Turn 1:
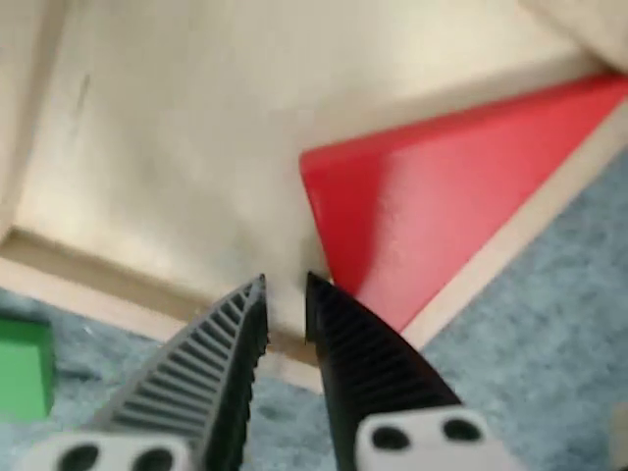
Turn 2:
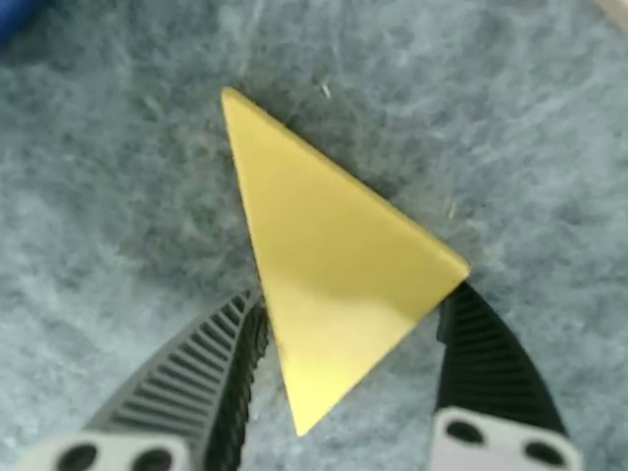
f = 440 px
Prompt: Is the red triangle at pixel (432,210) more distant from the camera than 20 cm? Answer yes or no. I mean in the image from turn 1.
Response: No

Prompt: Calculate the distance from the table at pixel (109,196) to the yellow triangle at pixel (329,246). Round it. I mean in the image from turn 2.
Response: Just about 5 cm.

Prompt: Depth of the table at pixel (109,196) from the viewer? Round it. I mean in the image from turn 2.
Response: It's 10 cm away.

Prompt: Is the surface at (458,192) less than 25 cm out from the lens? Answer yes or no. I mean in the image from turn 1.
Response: Yes

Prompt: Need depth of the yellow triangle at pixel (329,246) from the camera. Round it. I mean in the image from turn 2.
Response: Maybe 11 cm.

